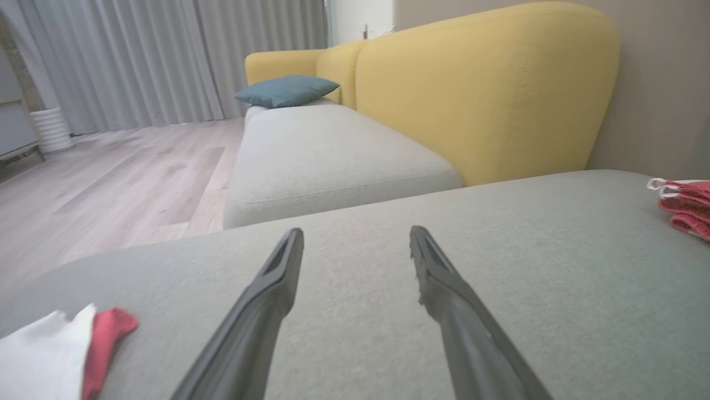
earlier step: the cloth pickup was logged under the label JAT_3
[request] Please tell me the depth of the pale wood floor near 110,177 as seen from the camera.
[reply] 167.9 centimeters.
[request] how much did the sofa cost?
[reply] can't tell from the photo
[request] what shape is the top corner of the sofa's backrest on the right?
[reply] it's rounded, curving smoothly down at the end.
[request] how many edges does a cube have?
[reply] a cube has 12 edges.
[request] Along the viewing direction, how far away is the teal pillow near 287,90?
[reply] 153.2 centimeters.
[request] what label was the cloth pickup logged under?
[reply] JAT_3
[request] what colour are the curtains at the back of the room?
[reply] the curtains are grey.
